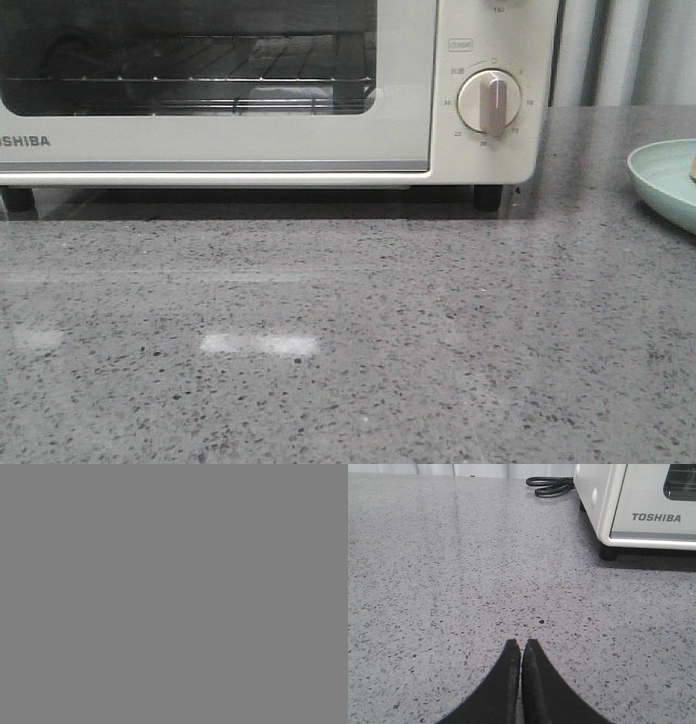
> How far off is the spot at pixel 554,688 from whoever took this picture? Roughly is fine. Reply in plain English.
I'd say 3 inches.
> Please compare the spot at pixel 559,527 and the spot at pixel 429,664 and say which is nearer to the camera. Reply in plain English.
Should be the spot at pixel 429,664.
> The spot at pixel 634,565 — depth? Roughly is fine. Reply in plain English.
Maybe 10 inches.
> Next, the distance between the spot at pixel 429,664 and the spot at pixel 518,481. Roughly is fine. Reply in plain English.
About 17 inches.
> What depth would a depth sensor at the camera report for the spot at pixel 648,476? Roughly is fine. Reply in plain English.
Estimated at 8 inches.
